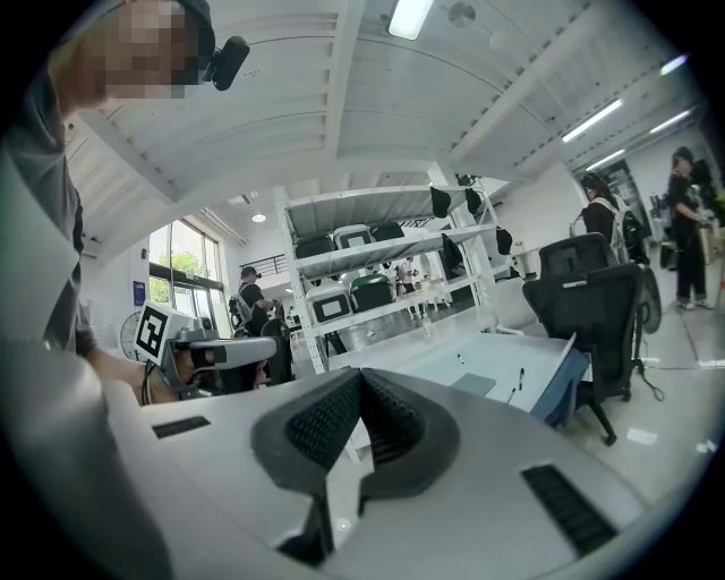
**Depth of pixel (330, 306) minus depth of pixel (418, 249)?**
about -0.56 m

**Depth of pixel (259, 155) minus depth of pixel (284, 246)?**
about 0.52 m

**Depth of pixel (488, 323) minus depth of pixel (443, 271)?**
about -2.87 m

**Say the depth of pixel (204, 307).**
about 4.09 m

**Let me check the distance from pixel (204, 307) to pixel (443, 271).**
about 6.96 m

